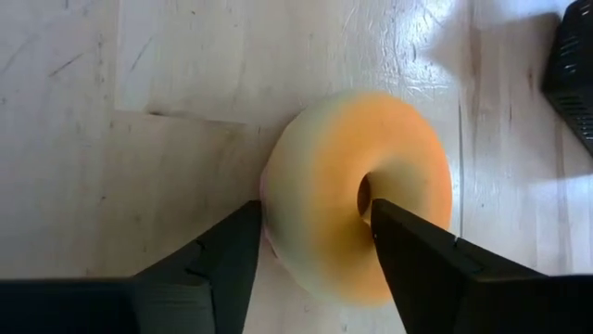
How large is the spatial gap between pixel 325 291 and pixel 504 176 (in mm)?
163

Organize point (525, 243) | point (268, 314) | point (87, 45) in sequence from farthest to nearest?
point (525, 243), point (268, 314), point (87, 45)

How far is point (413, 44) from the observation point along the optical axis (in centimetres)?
16.0

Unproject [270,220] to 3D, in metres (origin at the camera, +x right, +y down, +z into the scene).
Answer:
(-0.009, 0.018, 0.103)

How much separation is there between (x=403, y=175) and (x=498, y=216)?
0.124 metres

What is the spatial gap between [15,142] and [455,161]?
19.2 cm

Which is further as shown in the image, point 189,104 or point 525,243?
point 525,243

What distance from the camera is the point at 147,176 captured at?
0.098 m

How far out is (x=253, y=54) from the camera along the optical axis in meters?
0.117

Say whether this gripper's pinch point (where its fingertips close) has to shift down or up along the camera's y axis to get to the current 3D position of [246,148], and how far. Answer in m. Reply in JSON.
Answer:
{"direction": "up", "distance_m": 0.025}

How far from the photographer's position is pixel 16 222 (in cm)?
8.2

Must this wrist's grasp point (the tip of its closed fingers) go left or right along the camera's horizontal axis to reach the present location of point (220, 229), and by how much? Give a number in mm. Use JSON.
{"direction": "left", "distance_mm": 30}

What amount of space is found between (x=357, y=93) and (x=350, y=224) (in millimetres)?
47

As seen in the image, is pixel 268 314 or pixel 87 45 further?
pixel 268 314

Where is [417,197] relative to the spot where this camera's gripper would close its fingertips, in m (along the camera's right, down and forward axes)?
(0.035, -0.007, 0.004)

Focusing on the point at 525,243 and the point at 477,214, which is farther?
the point at 525,243

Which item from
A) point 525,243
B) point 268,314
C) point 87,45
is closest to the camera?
point 87,45

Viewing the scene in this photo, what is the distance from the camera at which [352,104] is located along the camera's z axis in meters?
0.105

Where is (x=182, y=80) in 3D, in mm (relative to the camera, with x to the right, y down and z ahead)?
(-39, -30, 104)

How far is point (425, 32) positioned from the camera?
0.541 ft

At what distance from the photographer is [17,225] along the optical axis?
0.270 ft

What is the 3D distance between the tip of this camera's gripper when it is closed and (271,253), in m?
0.027

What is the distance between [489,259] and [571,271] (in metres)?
0.255

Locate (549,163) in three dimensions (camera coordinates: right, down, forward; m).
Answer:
(0.193, -0.002, 0.227)

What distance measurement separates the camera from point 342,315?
133 millimetres

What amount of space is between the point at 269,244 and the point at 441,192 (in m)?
0.070

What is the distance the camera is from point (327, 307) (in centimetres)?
12.9
